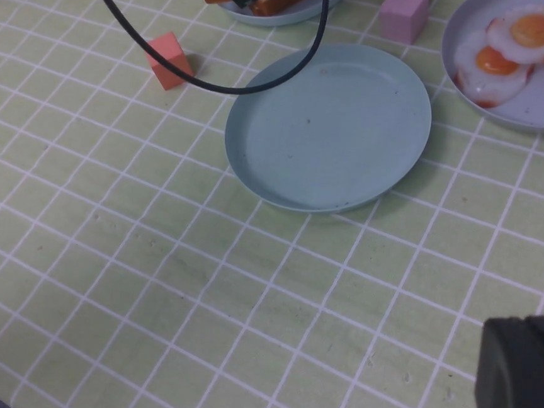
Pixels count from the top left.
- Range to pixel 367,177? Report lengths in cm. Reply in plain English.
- Looking through the camera, pixel 367,177 is about 49.6 centimeters away.
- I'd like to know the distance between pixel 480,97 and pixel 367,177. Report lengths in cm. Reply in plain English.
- Straight-line distance, pixel 480,97 to pixel 367,177: 12.6 centimeters.
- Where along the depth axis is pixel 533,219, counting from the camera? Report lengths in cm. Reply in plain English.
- Pixel 533,219 appears at a camera distance of 44.4 centimeters.
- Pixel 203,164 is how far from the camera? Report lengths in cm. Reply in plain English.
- The camera sees pixel 203,164 at a depth of 55.0 centimeters.
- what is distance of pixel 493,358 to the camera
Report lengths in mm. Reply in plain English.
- Pixel 493,358 has a depth from the camera of 93 millimeters.
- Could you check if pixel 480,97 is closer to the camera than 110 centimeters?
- yes
